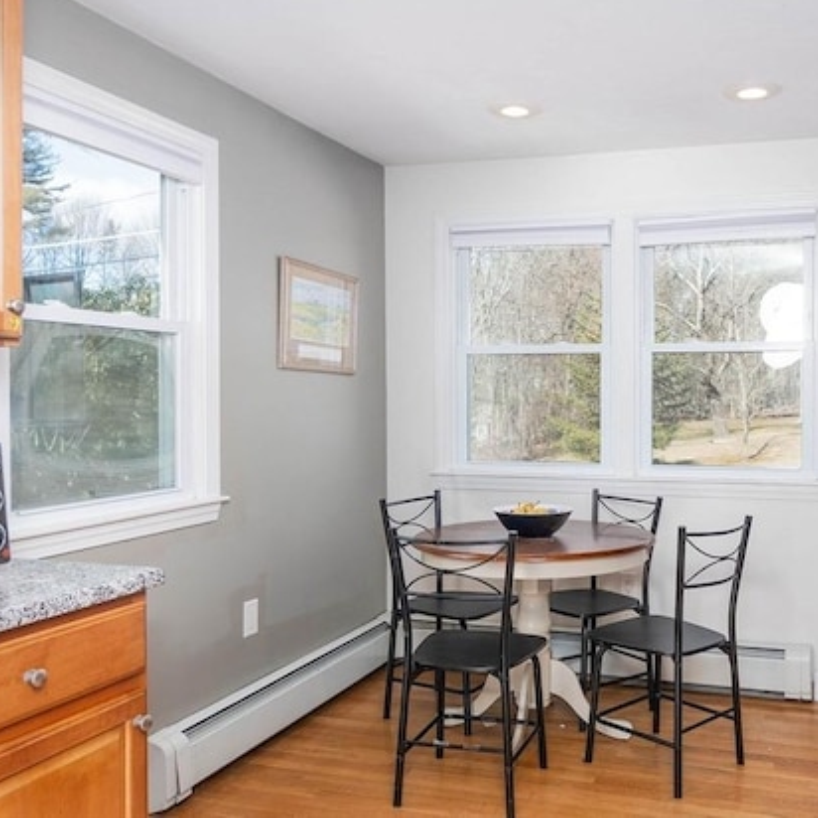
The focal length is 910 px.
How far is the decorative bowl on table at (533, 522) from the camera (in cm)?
331.6
